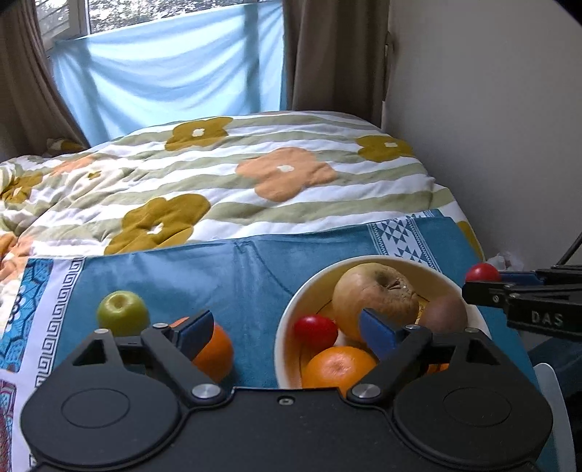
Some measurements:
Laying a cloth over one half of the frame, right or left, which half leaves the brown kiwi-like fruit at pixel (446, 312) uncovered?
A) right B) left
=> B
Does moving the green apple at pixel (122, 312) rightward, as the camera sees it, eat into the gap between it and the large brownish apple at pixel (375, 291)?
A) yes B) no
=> A
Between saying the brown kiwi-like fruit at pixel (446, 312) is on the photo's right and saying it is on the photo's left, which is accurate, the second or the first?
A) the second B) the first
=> B
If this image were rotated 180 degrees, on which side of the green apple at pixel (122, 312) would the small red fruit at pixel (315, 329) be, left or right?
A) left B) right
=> A
